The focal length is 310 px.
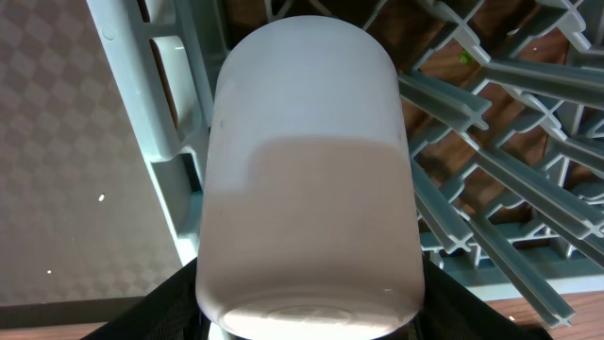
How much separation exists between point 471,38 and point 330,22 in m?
0.099

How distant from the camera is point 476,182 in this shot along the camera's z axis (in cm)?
21.6

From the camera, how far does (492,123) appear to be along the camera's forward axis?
0.640 feet

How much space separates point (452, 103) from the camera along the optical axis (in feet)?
0.357

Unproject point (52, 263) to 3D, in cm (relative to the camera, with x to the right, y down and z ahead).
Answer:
(-19.8, 7.6, 24.3)

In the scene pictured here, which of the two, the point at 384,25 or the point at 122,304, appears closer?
the point at 384,25

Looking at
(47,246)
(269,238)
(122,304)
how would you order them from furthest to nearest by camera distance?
(122,304), (47,246), (269,238)

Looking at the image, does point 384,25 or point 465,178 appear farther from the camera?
point 465,178

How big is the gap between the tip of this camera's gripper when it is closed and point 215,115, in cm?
5.8

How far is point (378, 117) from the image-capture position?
0.083 meters

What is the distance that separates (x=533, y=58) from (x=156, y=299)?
22.1 cm

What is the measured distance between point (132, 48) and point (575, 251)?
0.307 meters

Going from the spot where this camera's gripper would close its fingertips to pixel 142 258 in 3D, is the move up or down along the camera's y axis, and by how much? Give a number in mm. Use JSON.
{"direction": "down", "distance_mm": 36}

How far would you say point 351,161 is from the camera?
2.91 inches

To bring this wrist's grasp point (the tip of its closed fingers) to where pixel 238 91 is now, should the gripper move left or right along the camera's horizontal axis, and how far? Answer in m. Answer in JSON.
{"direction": "left", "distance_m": 0.017}

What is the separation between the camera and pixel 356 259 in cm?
6.6

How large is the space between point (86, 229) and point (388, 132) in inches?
9.49

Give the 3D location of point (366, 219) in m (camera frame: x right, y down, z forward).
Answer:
(0.015, 0.012, 0.070)

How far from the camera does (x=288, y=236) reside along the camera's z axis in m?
0.066

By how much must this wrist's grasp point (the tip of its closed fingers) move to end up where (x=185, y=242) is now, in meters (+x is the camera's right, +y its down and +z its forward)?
(-0.042, -0.007, 0.019)

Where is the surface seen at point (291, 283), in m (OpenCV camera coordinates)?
(-0.002, 0.024, 0.064)

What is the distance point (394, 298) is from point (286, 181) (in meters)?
0.036

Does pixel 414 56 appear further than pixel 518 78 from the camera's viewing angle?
Yes

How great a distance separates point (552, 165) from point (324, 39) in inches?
7.47

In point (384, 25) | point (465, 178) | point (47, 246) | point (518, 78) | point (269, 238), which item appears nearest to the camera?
point (269, 238)

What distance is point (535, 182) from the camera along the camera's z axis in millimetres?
148

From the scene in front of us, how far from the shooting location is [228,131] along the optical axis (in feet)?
0.278
